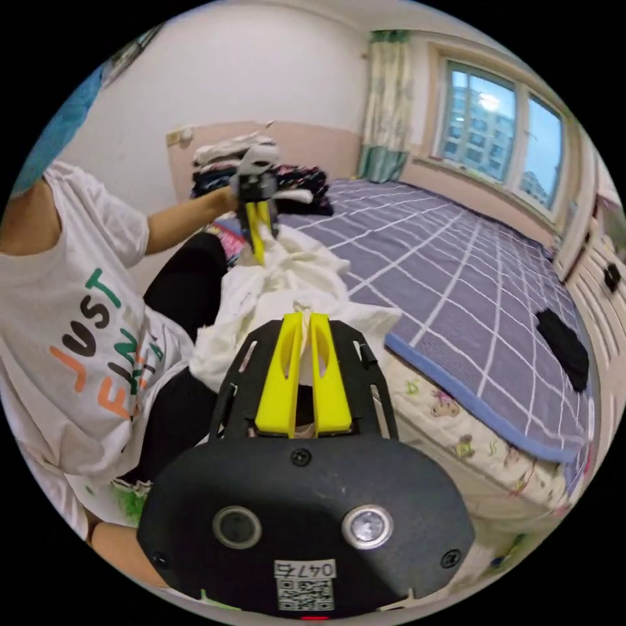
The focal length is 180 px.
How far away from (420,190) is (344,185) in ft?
4.75

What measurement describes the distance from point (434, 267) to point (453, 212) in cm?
186.8

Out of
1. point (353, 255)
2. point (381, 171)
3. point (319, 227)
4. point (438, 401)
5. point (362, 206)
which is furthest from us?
point (381, 171)

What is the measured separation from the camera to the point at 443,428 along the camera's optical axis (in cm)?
36.7

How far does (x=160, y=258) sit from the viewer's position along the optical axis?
144.2 centimetres

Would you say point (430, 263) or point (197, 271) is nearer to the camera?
point (197, 271)

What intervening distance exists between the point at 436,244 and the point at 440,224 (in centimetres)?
58.3

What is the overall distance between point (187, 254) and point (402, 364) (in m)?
0.95

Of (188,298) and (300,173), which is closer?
(188,298)

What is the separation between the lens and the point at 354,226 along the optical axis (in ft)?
3.54

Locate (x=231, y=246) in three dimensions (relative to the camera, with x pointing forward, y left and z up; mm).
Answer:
(913, 467, 401)

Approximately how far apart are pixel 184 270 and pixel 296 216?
2.766ft

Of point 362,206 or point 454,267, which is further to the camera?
point 362,206

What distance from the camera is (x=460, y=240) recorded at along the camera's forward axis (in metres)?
1.12

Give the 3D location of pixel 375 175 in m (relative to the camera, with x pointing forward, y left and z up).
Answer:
(2.400, -0.988, 2.371)

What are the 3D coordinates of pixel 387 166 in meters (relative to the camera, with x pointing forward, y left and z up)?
(2.288, -1.185, 2.516)

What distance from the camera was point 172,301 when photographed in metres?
0.58

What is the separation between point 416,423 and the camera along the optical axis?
0.40 meters

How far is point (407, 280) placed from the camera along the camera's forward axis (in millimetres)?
731

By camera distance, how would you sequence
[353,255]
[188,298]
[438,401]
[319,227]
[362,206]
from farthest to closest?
[362,206]
[319,227]
[353,255]
[188,298]
[438,401]

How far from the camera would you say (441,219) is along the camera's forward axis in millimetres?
1438

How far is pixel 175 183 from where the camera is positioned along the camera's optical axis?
3.904ft

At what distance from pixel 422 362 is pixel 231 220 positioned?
1.34 meters
